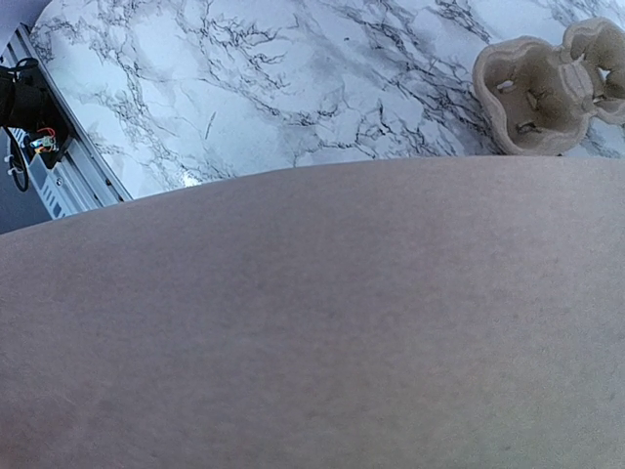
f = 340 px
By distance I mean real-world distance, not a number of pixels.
The Euclidean distance from point column 234, row 87 to point column 223, row 95 measures 0.014 m.
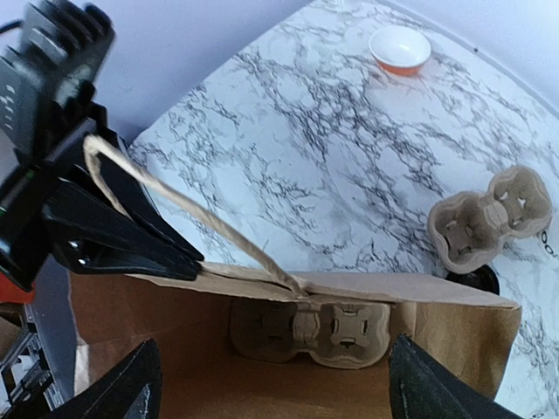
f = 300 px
The Euclidean distance from point column 225, row 220 to point column 80, row 220 measures 0.400 m.
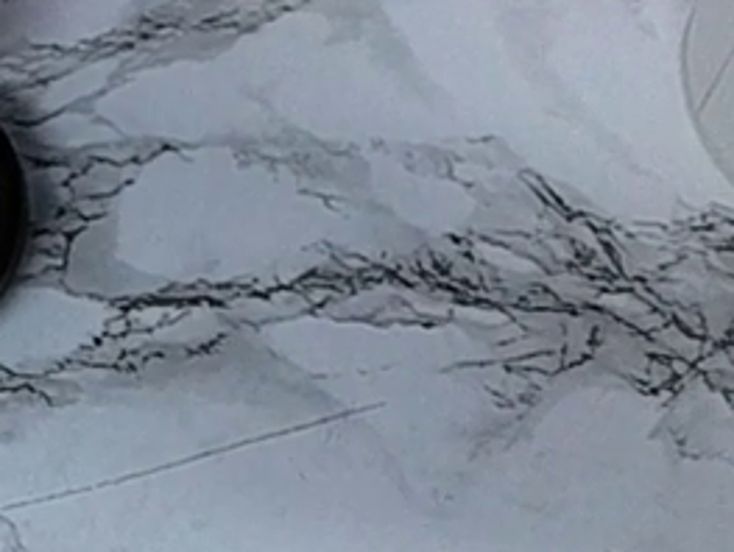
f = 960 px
The Euclidean distance from point column 447, row 18 to point column 177, row 54 measures 0.088 m.
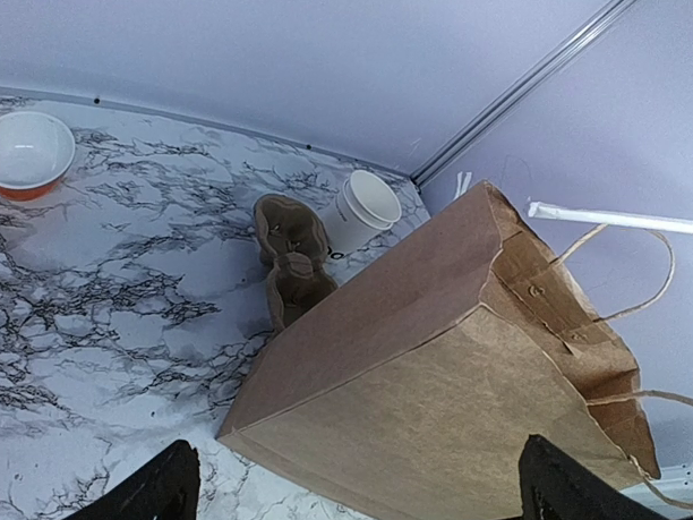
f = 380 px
The Euclidean distance from point column 162, row 146 to point column 293, row 403 measures 0.424 m.
